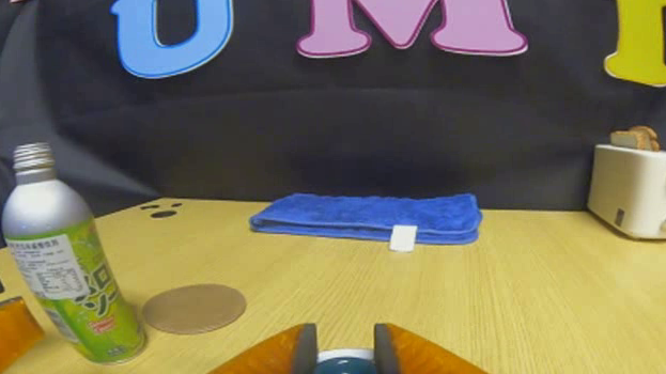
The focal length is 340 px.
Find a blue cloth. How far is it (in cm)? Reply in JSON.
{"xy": [301, 214], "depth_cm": 56.3}
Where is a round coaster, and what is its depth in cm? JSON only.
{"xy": [197, 308], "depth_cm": 29.3}
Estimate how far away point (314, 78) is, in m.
0.576
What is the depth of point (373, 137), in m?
0.601
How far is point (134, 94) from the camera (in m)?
0.668
